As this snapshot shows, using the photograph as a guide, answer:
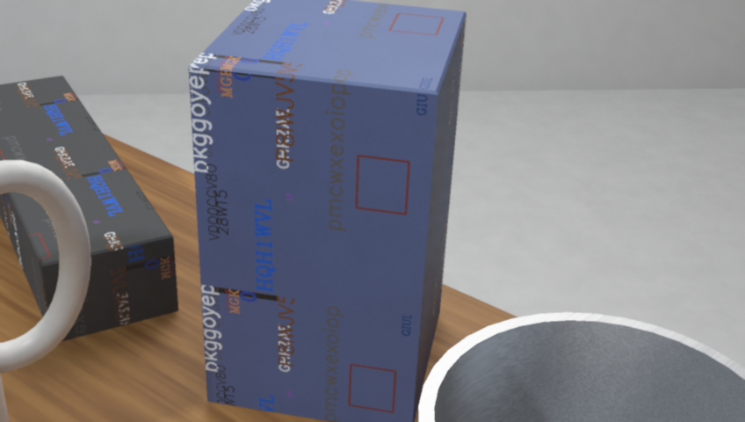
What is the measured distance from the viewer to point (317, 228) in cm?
30.4

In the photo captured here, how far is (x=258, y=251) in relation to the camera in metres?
0.313

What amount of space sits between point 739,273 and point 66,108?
5.794ft

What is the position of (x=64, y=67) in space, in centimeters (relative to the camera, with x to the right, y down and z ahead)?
(-80.7, -37.6, 258.9)

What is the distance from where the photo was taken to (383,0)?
2.600m

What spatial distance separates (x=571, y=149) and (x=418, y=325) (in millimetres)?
2209

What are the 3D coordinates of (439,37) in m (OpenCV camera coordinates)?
(0.021, -0.055, 0.314)

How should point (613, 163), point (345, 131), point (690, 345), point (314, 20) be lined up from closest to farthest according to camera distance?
point (690, 345)
point (345, 131)
point (314, 20)
point (613, 163)

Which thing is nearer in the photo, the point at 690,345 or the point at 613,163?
the point at 690,345

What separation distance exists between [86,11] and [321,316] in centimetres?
237.8

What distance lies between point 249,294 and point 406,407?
6.5 cm

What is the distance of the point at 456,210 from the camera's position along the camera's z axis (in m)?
2.170

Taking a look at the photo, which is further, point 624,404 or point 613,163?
point 613,163

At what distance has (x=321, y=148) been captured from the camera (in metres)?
0.291

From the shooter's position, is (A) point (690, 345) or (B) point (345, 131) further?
(B) point (345, 131)

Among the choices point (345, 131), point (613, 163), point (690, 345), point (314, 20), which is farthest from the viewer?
point (613, 163)

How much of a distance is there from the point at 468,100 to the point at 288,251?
7.964 ft

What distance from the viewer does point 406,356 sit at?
0.322 metres

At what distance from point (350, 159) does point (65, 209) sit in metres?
0.094

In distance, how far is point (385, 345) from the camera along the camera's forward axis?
0.322 m

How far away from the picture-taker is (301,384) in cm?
33.6

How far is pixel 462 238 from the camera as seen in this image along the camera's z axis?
2.068m

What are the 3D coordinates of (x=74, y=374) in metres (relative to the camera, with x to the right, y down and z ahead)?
(-0.108, 0.060, 0.359)
